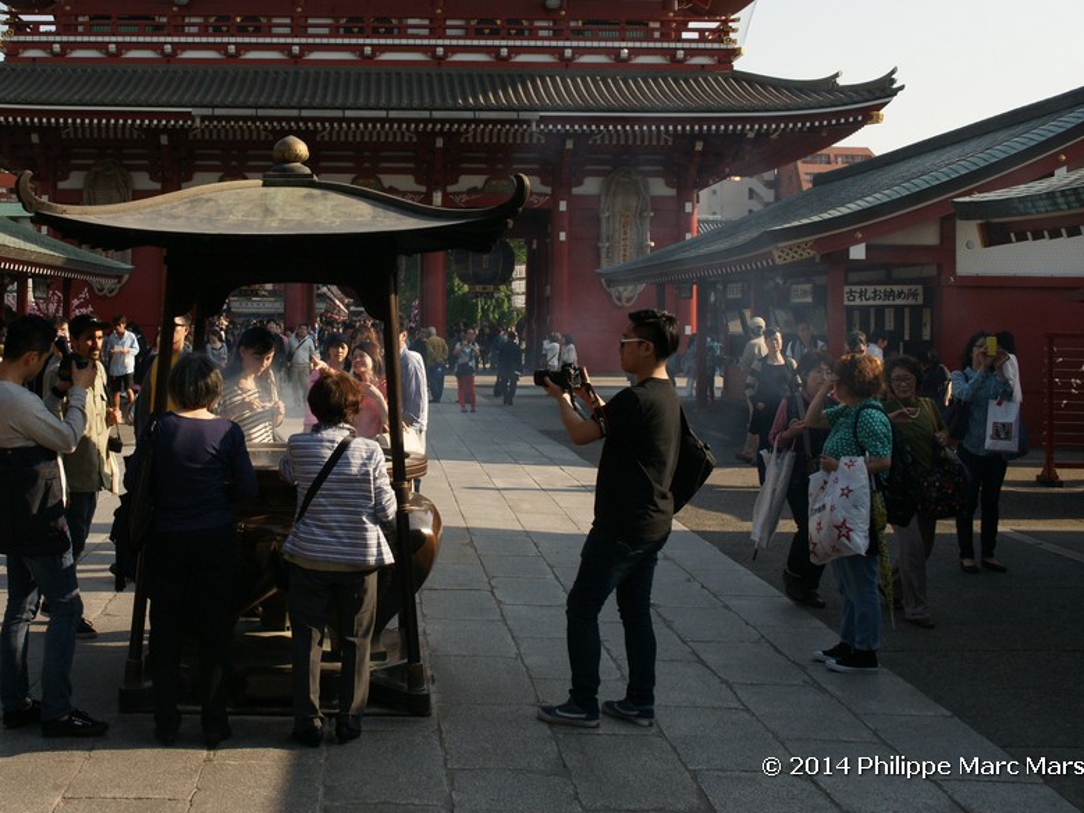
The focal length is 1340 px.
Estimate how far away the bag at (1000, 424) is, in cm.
880.0
